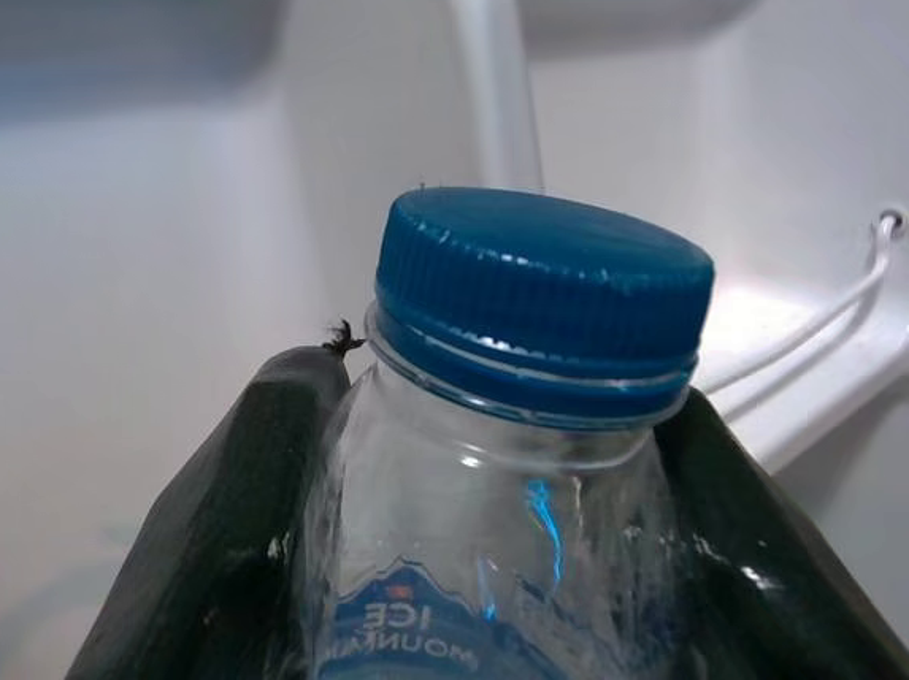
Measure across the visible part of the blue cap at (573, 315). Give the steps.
Physical span ≈ 3.3 cm
Endpoints: (378, 268), (697, 346)
Apparent span = √((697 − 378)² + (346 − 268)²) = 328 px
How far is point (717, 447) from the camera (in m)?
0.067
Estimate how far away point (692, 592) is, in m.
0.063
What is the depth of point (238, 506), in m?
0.062
